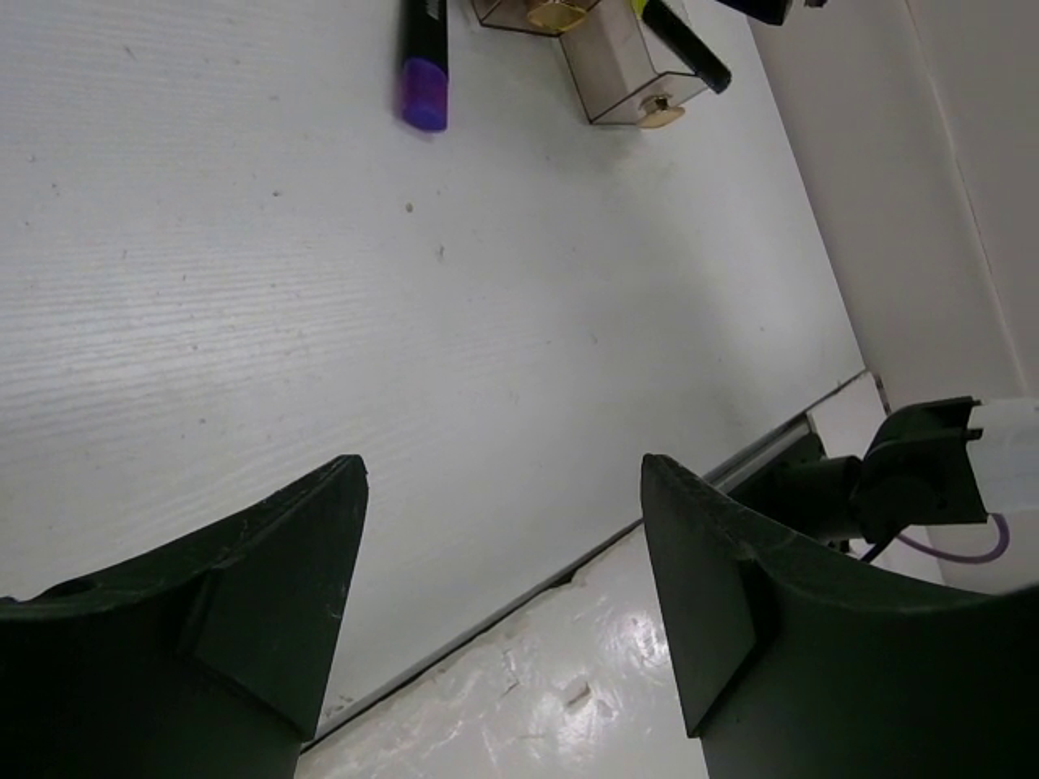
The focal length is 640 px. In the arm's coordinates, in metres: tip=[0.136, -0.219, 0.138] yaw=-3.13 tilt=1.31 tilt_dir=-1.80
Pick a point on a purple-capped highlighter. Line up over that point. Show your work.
Purple-capped highlighter: pixel (424, 77)
Where the gripper would land: (280, 527)
Offset right in the image ≈ 0.040 m
Offset up in the image ≈ 0.236 m
Image right, in the arm's axes = (cos(yaw), sin(yaw)) = (cos(-3.13), sin(-3.13)) = (-1.000, -0.012)
Image up, in the arm's axes = (-sin(yaw), cos(yaw)) = (0.012, -1.000)
Move = offset right × image right + offset up × image up = 0.040 × (-1.000, -0.012) + 0.236 × (0.012, -1.000) = (-0.037, -0.236) m
New position = tip + move = (0.136, -0.219) + (-0.037, -0.236) = (0.099, -0.455) m
Length of the move = √((-0.037)² + (-0.236)²) = 0.239 m
Lined up to begin with (within 0.02 m)? 0.239 ≥ 0.02, so no
